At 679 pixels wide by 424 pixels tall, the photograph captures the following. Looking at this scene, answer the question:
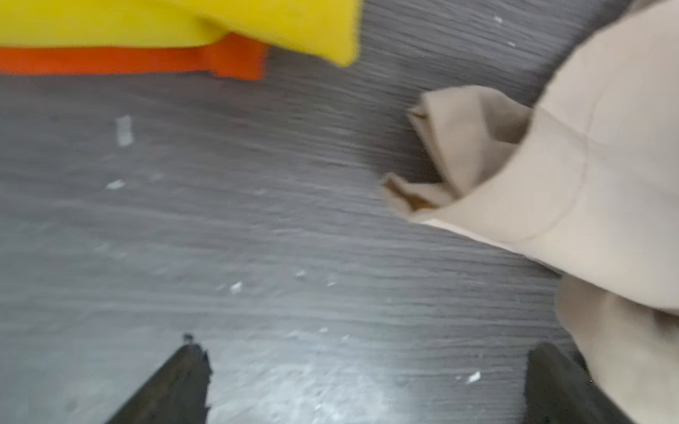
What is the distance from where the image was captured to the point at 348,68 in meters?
0.164

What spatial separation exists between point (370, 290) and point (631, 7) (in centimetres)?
18.6

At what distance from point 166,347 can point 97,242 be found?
0.141 feet

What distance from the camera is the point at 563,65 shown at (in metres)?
0.188

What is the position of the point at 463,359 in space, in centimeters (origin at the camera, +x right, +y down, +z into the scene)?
(5.7, 6.0, 20.1)

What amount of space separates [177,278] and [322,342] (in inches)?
2.42

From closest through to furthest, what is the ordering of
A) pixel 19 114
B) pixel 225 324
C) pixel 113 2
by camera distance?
pixel 113 2, pixel 19 114, pixel 225 324

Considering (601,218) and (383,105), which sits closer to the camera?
(601,218)

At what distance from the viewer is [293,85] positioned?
160 mm

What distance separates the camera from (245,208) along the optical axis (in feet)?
0.538

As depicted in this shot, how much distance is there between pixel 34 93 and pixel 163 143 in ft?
0.138

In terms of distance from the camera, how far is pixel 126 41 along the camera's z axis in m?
0.111

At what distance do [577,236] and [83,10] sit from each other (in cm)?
16.2

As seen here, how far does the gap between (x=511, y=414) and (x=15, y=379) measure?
0.656 feet

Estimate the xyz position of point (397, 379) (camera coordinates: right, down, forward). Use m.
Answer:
(0.026, 0.065, 0.193)

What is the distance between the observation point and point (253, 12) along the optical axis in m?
0.108

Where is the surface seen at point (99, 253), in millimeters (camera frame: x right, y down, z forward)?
(-82, 12, 154)

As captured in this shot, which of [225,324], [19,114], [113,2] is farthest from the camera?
[225,324]

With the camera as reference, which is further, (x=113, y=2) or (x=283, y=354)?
(x=283, y=354)

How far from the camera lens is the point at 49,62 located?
0.425 feet

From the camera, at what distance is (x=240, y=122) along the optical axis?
0.158 meters

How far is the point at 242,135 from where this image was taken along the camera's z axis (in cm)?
15.9
